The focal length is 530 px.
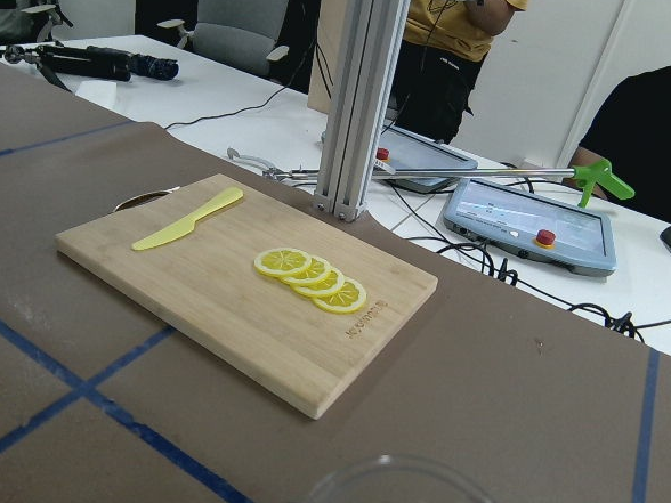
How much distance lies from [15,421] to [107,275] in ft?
0.54

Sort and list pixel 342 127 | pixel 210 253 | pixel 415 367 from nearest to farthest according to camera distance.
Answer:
1. pixel 415 367
2. pixel 210 253
3. pixel 342 127

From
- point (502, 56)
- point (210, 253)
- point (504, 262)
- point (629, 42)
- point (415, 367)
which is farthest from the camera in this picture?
point (502, 56)

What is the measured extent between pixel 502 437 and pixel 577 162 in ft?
3.91

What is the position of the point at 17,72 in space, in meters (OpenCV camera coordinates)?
(-0.572, -0.323, 0.955)

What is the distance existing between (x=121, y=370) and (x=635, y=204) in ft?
4.48

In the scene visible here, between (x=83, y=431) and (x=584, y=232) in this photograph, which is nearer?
(x=83, y=431)

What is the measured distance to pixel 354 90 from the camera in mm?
601

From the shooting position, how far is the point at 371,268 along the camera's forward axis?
1.899 feet

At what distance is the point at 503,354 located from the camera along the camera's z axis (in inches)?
20.60

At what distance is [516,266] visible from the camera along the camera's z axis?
0.87 metres

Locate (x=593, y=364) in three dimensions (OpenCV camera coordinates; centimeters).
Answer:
(26.3, 11.5, 53.2)

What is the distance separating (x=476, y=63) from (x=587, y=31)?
781 millimetres

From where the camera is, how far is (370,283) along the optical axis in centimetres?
55.6

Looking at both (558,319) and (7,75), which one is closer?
(558,319)

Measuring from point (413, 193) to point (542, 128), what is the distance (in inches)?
62.03

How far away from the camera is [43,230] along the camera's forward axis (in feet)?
1.87

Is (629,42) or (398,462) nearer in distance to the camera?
(398,462)

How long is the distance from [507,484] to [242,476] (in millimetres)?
197

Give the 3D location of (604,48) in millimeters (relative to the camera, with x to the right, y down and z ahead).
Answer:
(1085, -821, 2099)

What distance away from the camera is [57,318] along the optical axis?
466 mm

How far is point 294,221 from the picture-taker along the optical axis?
637mm

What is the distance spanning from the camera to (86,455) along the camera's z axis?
14.28 inches
